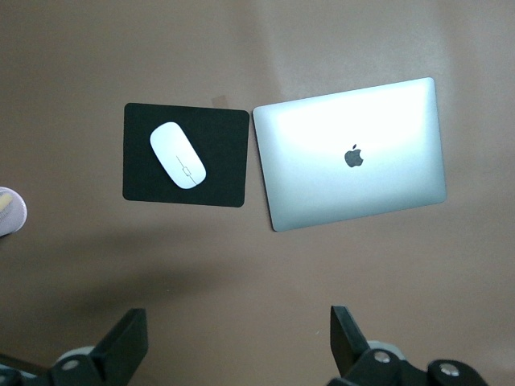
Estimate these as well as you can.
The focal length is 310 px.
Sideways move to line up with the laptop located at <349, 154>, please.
6.3 inches to the right

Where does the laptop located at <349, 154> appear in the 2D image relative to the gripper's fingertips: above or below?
above

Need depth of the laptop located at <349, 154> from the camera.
20.4 inches

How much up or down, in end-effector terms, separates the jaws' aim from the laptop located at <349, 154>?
3.9 inches up

